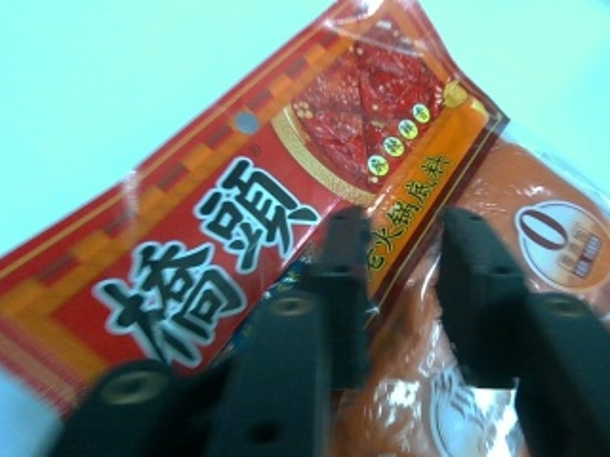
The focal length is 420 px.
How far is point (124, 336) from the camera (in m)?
0.109
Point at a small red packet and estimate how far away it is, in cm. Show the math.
Location: (357, 124)
Edge pixels: (37, 391), (461, 74)
Size in pixels = sqrt((461 - 37)^2 + (391 - 74)^2) = 529 px
Real size: about 18.4 cm
Distance from the camera = focal length * real size / size in pixels = 420 * 18.4 / 529 = 14.6 cm
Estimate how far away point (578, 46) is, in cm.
23.7
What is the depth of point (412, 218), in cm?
14.4
